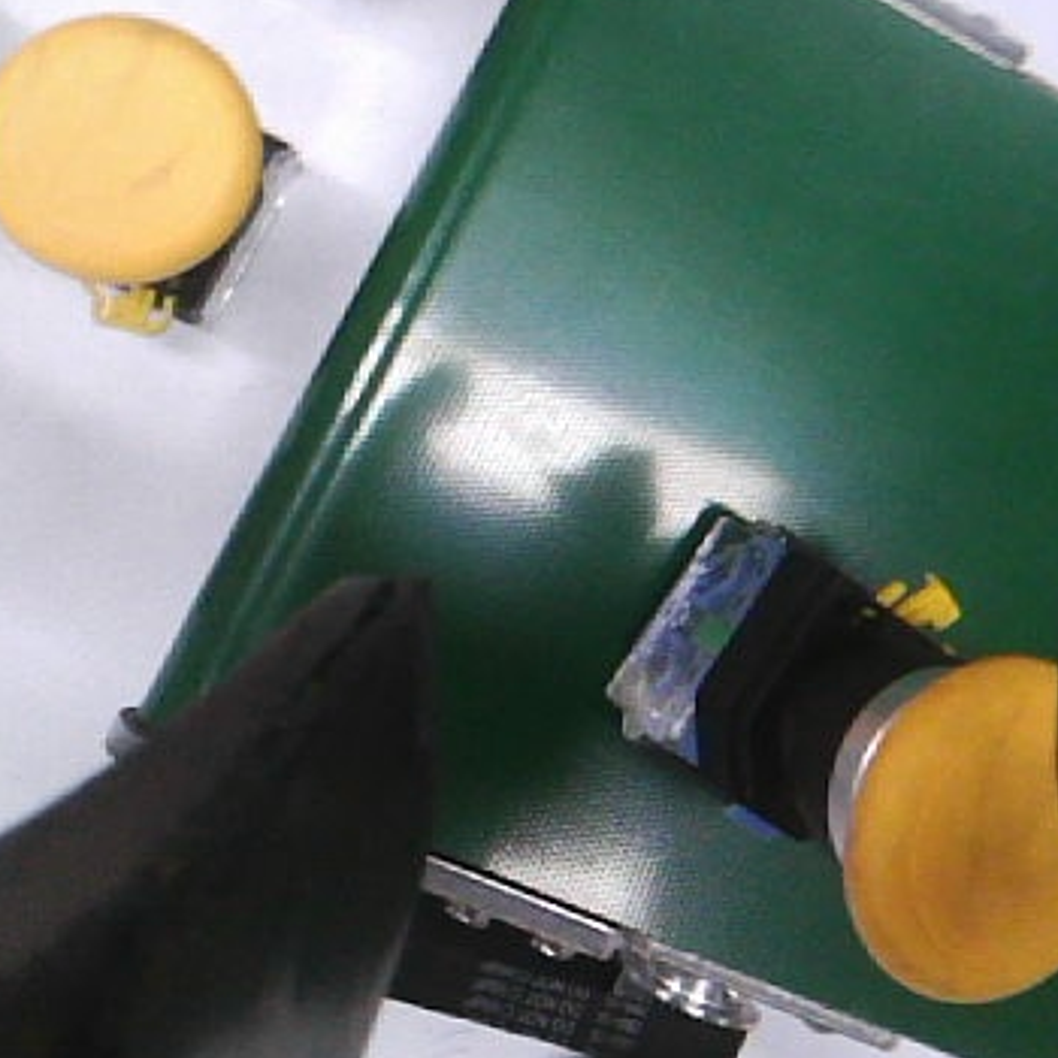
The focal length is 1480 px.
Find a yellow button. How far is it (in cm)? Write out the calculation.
Position in the image: (119, 122)
Edge pixels: (120, 16), (120, 282)
Span in pixels = 282 - 16 = 266 px
True span ~ 3.8 cm
Depth = focal length * true span / span in pixels = 1480 * 3.8 / 266 = 21.1 cm
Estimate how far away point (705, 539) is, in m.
0.23
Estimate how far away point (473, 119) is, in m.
0.23
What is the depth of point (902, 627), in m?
0.22
